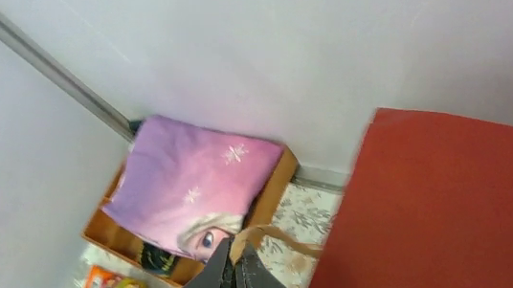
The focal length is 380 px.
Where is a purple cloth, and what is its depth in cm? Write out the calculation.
Pixel: (190, 182)
Opposite edges: (161, 247), (215, 131)
Size in the image = sqrt((215 - 161)^2 + (247 - 131)^2) = 128 px
Physical size ≈ 20.8 cm
Depth = focal length * physical size / size in the image = 380 * 20.8 / 128 = 61.8 cm
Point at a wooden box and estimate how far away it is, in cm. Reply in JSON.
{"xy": [101, 232], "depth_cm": 70.2}
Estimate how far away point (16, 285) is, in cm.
72.0
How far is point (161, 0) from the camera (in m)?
0.379
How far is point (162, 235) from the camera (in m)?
0.560
